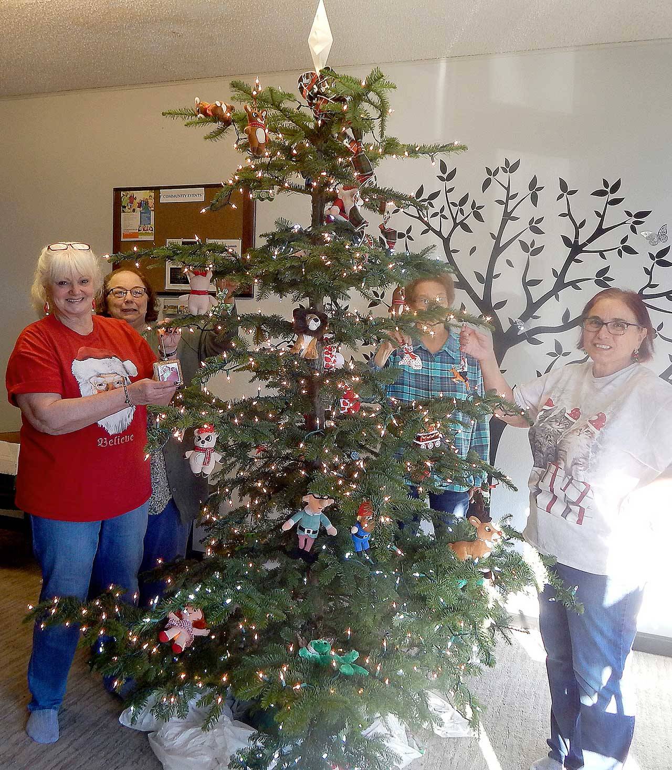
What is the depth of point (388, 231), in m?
1.491
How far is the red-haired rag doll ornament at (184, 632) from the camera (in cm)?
153.6
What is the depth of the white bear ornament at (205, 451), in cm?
143.5
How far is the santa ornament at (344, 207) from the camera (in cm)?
145.7
